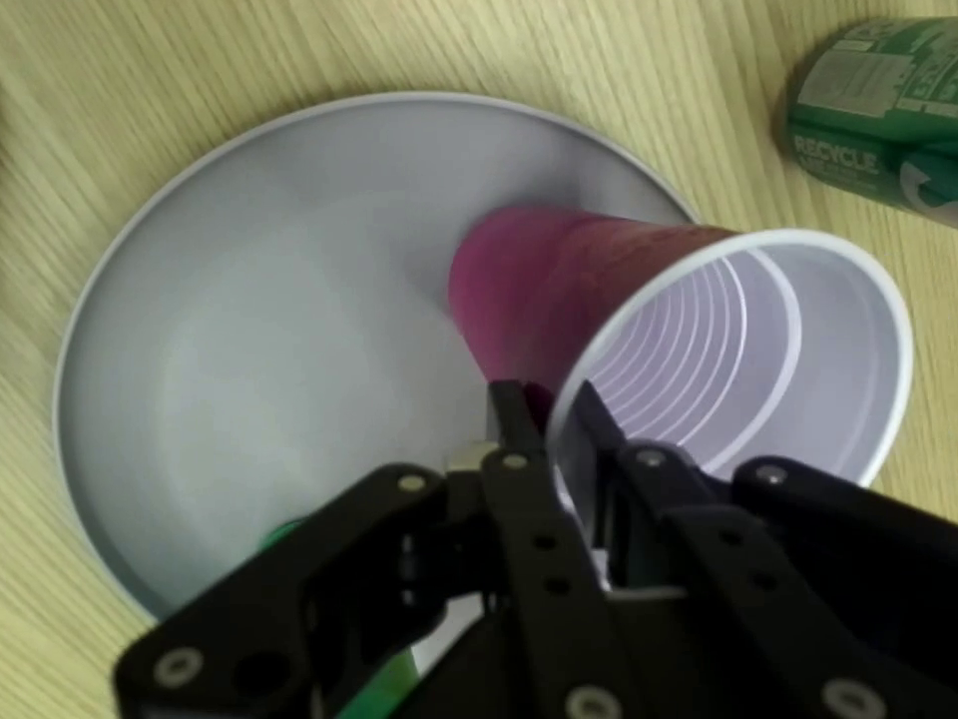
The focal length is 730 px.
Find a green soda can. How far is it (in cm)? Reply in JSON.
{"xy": [917, 96], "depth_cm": 20.8}
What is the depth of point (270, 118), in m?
0.24
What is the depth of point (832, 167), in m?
0.24
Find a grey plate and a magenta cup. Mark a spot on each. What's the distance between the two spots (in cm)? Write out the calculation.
Grey plate: pixel (269, 372), depth ~ 27.5 cm
Magenta cup: pixel (730, 331), depth ~ 19.9 cm
Difference across the image ~ 14.1 cm
Depth difference = 27.5 - 19.9 = 7.6 cm
Distance = sqrt(difference across the image**2 + depth difference**2) = sqrt(14.1**2 + 7.6**2) = 16.0 cm
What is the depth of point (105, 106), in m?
0.23
